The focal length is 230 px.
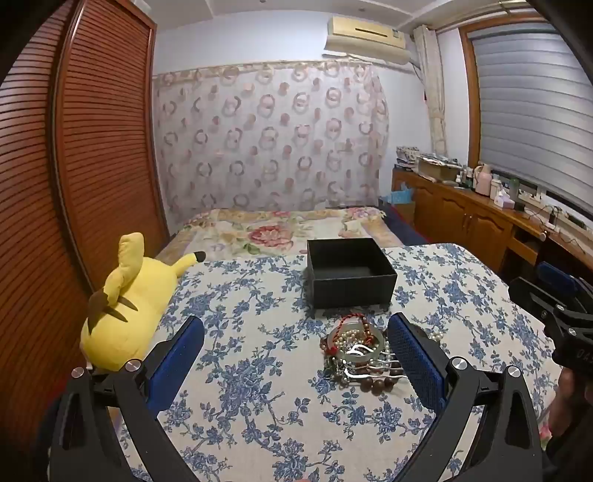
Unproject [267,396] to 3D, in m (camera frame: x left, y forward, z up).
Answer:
(0.032, 0.218, -0.161)

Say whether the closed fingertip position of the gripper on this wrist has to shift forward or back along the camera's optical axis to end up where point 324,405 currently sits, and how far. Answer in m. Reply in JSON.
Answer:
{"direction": "forward", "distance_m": 0.075}

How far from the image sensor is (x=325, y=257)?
43.4cm

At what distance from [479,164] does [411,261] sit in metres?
1.87

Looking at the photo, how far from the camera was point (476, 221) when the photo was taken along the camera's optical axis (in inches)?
46.98

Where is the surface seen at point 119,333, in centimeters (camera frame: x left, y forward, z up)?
(40.6, 38.2, -18.5)

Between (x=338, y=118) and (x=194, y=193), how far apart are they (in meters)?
1.59

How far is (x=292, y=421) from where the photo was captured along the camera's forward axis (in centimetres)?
19.1

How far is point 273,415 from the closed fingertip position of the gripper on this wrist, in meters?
0.15

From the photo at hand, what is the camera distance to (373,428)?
0.17 meters

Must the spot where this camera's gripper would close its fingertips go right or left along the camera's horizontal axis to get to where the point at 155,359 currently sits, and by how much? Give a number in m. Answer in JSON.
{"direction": "left", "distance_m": 0.054}

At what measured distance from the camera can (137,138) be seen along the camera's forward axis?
85.9 cm

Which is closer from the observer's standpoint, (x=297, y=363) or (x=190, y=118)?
(x=297, y=363)

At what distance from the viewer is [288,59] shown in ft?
5.17

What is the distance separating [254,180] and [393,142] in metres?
1.52

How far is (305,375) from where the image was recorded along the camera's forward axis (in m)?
0.24

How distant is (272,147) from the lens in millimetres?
1979

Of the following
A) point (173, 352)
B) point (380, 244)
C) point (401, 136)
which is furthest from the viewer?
point (401, 136)

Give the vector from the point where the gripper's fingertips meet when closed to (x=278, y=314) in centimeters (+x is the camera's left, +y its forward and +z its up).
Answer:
(2.6, 20.7, -5.9)

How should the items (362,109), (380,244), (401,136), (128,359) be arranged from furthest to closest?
(401,136), (362,109), (380,244), (128,359)

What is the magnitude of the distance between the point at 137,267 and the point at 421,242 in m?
1.30

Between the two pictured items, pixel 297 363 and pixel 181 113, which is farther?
pixel 181 113

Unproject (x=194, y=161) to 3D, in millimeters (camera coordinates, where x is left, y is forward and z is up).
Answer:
(975, 1916, 872)

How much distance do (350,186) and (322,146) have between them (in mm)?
492

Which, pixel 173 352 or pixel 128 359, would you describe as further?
pixel 128 359

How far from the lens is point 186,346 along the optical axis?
8.7 cm

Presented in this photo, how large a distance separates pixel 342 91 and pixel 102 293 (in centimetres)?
233.9
